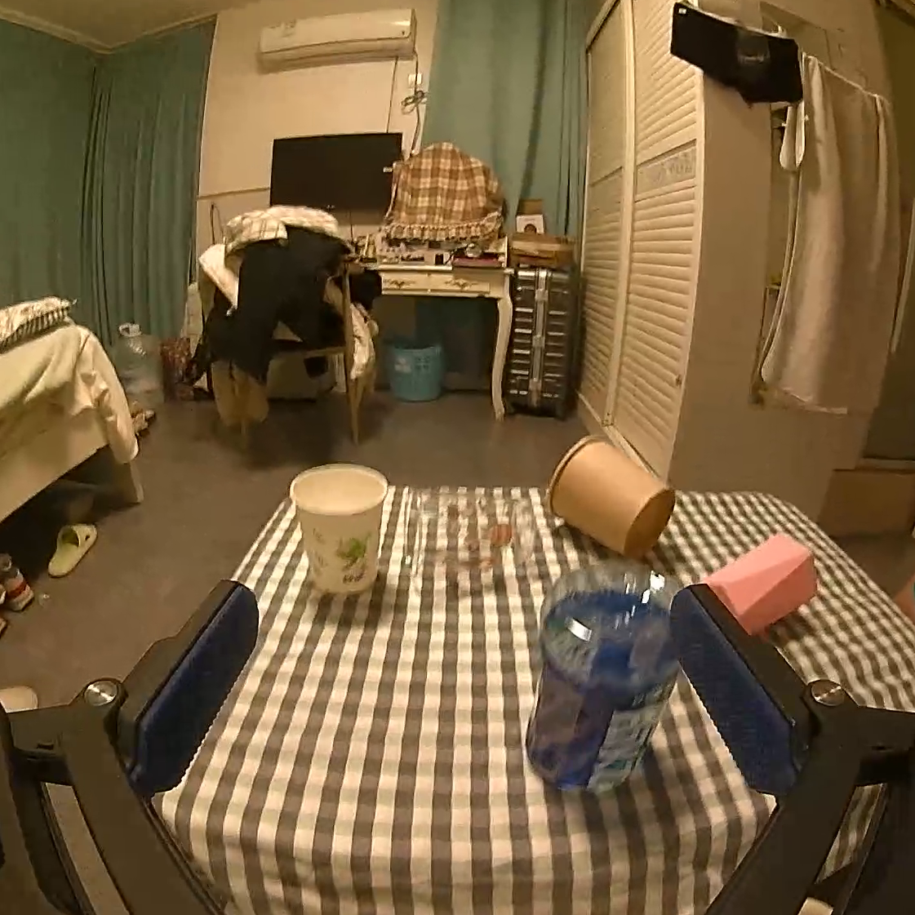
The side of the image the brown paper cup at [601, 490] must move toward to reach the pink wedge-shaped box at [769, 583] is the right.
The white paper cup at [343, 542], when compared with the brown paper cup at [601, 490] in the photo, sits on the left.
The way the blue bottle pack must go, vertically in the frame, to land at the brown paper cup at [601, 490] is up.
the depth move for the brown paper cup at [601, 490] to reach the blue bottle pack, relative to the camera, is closer
